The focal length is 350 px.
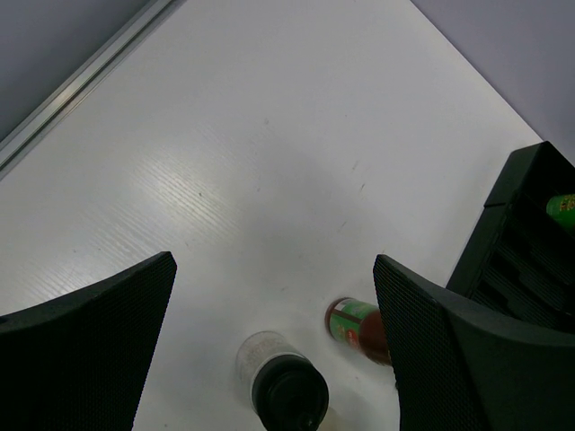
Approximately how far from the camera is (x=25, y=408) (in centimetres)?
6.9

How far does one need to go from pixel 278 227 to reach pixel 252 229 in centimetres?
3.0

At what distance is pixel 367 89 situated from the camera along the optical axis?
44.9 centimetres

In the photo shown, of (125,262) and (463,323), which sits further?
(125,262)

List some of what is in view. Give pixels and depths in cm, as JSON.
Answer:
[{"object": "tray", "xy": [521, 233], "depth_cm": 47.3}, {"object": "jar", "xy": [287, 386], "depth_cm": 28.1}]

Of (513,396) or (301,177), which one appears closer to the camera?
(513,396)

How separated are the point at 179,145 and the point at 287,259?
0.17 metres

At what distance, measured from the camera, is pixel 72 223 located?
34.5 centimetres

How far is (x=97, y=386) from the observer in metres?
0.09

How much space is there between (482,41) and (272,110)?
0.31 meters

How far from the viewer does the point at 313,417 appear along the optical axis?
9.88 inches

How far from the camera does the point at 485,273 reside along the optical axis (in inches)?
17.53

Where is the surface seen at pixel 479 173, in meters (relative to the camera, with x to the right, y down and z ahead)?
(0.271, -0.062, 0.490)

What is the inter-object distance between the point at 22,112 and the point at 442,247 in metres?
0.51

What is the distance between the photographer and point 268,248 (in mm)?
397

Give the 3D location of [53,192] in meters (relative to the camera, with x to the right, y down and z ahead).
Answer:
(-0.229, -0.025, 0.342)

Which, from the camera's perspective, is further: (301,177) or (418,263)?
(418,263)

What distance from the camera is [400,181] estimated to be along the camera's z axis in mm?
452
